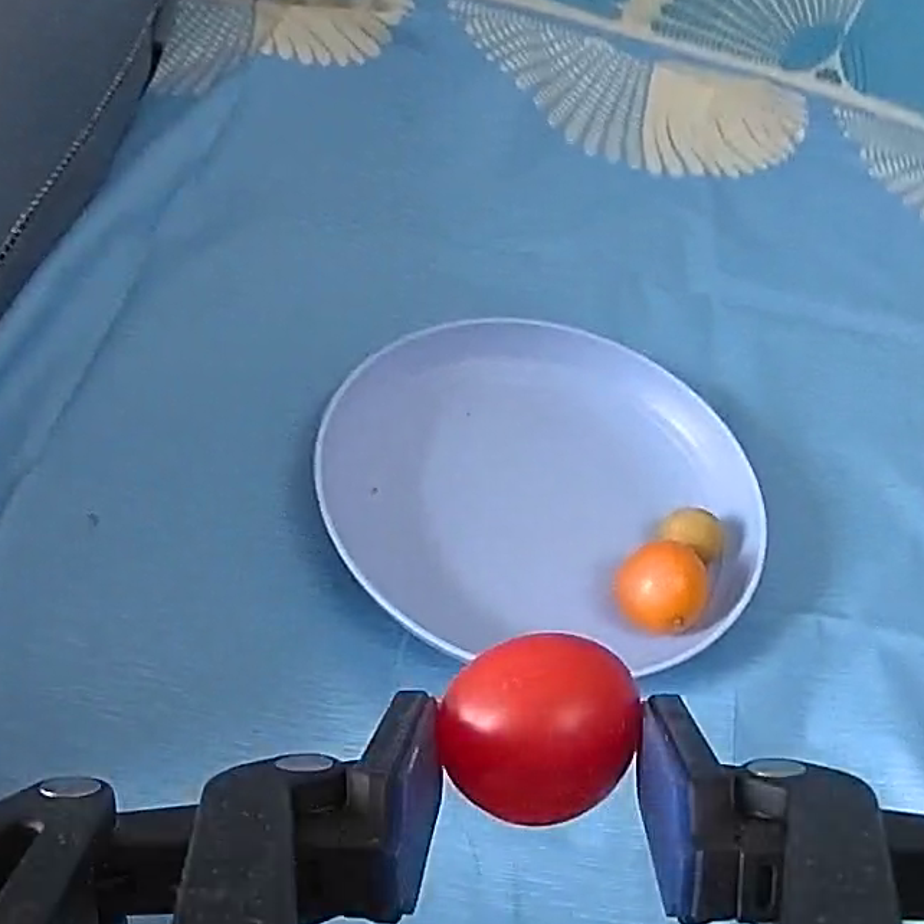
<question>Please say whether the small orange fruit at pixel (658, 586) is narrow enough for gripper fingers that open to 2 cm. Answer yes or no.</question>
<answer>no</answer>
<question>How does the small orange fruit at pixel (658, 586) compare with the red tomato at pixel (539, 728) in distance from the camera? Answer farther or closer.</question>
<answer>farther</answer>
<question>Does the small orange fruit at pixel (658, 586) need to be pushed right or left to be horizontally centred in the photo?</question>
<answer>left</answer>
